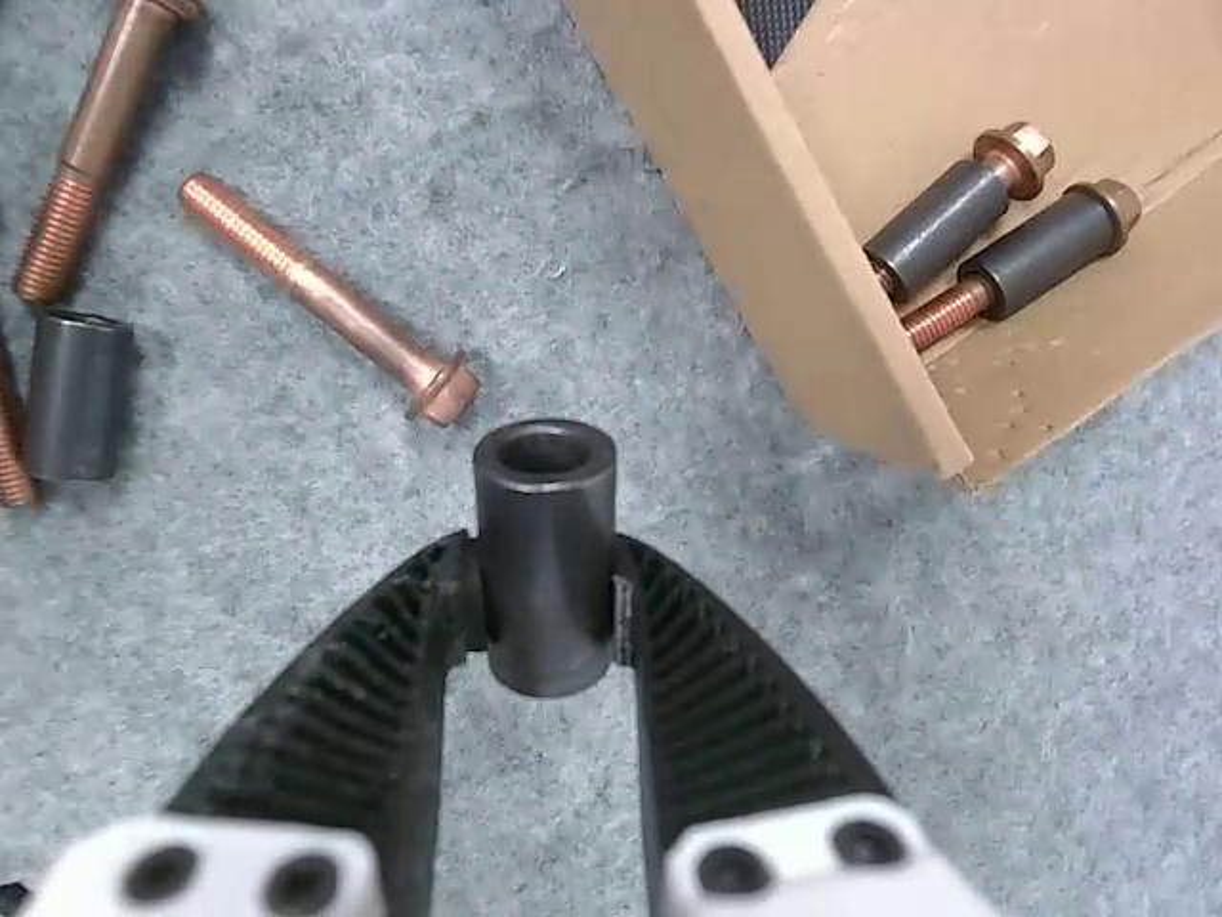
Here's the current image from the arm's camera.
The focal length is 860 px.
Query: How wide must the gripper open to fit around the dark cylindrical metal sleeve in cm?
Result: Probably around 1.9 cm.
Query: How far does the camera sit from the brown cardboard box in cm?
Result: That's 17.4 cm.
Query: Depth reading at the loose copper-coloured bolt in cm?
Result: Roughly 19.0 cm from the viewpoint.
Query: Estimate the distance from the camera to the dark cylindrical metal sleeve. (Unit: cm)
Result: The dark cylindrical metal sleeve sits about 11.5 cm away.
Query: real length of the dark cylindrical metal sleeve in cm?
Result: Looks like 4.2 cm.
